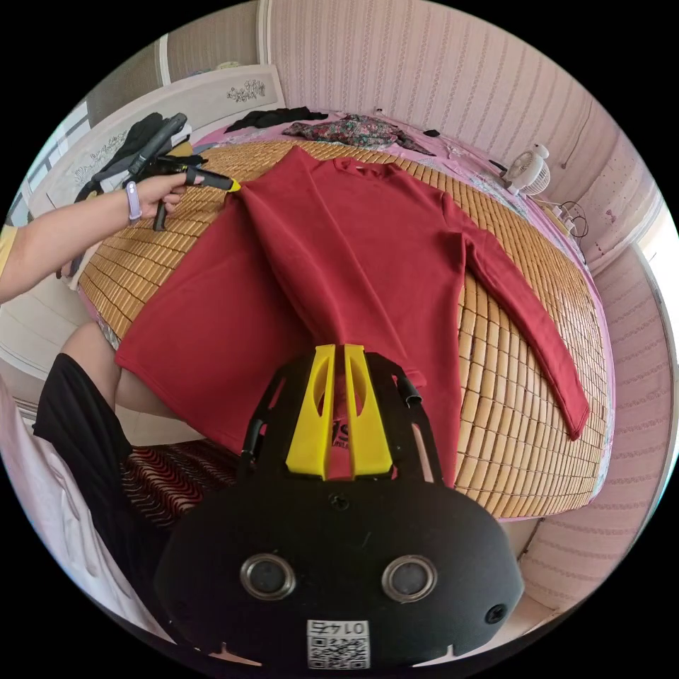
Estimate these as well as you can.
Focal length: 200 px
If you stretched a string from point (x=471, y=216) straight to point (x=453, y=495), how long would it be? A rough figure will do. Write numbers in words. Twenty-four inches.
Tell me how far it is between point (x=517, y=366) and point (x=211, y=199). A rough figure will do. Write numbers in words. Thirty inches.
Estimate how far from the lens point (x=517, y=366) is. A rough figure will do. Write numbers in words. Ten inches.
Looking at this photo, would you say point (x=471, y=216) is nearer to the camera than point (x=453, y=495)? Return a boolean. False
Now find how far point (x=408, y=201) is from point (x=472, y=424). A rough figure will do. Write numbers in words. Eighteen inches.
